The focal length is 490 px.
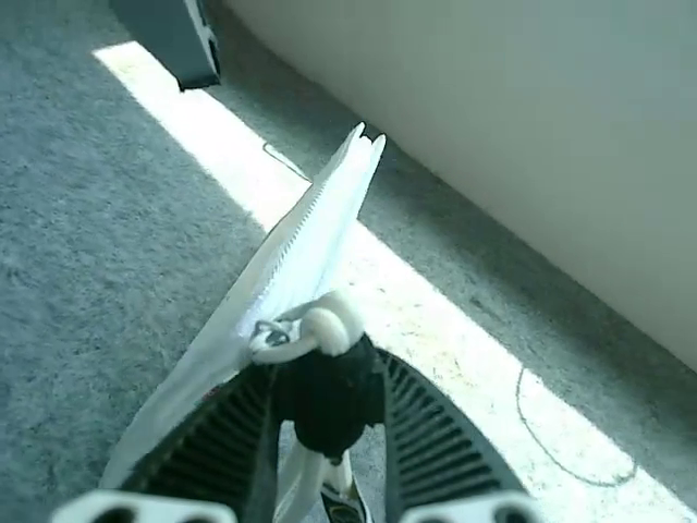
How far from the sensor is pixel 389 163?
511mm

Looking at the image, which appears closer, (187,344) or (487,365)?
(187,344)

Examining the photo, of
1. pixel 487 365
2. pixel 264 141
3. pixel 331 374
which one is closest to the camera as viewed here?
pixel 331 374

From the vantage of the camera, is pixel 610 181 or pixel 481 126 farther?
pixel 481 126

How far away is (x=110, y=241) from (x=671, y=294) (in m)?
0.446

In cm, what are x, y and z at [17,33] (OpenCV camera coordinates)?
(-31.6, -21.1, 44.8)

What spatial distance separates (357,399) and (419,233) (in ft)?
1.094

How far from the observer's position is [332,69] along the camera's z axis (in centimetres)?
56.9

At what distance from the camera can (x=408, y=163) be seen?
0.526m

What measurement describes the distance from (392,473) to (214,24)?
2.134 feet

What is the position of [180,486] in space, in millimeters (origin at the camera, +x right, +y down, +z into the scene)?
(-29, 36, 79)

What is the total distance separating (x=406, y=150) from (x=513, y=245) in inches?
6.27

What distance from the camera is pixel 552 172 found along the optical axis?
0.455 meters

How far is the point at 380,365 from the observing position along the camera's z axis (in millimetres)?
118

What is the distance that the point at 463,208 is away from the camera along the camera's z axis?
49.7 cm

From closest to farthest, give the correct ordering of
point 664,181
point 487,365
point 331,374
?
point 331,374, point 487,365, point 664,181

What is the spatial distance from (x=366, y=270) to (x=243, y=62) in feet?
1.087

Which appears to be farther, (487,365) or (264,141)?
(264,141)

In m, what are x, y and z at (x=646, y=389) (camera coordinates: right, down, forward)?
(0.227, 0.102, 0.393)

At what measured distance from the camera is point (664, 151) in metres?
0.393

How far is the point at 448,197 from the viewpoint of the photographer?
1.652 ft

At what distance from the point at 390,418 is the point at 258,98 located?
18.70 inches

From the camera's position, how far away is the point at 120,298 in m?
0.283
